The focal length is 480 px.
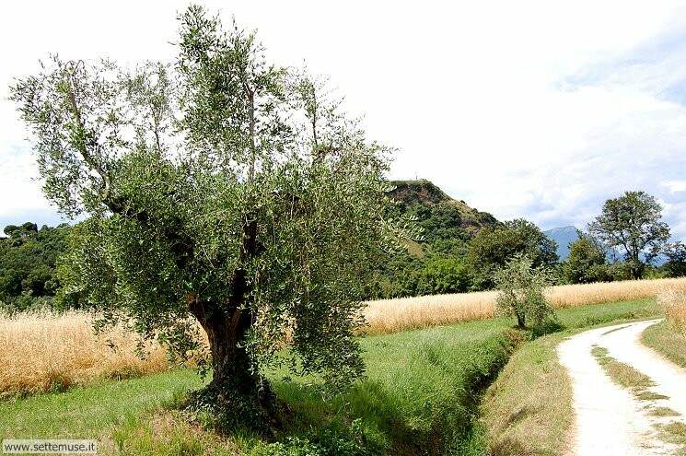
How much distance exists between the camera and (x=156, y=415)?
37.7ft

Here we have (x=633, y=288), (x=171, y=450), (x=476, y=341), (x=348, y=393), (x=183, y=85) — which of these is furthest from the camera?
(x=633, y=288)

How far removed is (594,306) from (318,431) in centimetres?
5328

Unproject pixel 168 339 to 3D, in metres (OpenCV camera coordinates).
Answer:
(-4.00, 2.56, 11.00)

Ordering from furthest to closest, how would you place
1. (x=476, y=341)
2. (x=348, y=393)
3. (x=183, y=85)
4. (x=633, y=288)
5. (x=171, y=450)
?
1. (x=633, y=288)
2. (x=476, y=341)
3. (x=348, y=393)
4. (x=183, y=85)
5. (x=171, y=450)

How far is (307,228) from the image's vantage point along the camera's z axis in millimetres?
10461

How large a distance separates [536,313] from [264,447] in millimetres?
33366

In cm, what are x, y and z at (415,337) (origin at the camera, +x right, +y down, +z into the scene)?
(483, 728, 3180)

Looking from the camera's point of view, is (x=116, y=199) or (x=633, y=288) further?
(x=633, y=288)

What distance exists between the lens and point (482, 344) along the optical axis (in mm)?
28984

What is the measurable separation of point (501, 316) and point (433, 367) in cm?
2532

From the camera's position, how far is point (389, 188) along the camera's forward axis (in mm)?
11555

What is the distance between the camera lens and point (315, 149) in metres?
11.6

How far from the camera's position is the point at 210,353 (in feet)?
44.9

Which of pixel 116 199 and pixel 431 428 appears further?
pixel 431 428

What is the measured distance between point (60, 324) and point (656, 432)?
2306 centimetres

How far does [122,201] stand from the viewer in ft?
34.3

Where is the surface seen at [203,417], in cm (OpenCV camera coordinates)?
(-332, 450, 1136)

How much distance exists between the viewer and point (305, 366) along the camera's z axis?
11.0 metres

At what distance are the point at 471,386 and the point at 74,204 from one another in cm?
1896

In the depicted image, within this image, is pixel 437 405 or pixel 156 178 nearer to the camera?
pixel 156 178

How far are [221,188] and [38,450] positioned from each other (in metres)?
6.39

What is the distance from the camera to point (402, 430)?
589 inches
